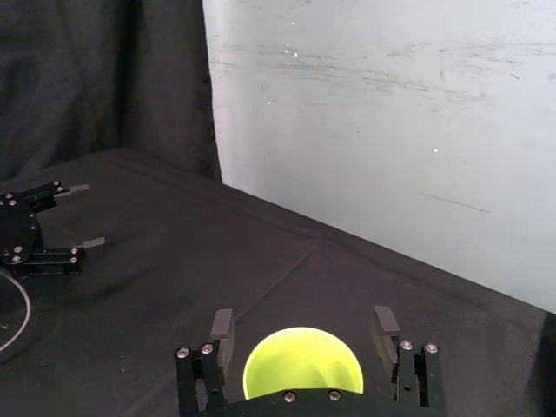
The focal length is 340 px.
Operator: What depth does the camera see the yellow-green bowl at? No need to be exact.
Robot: Depth: 22 centimeters.
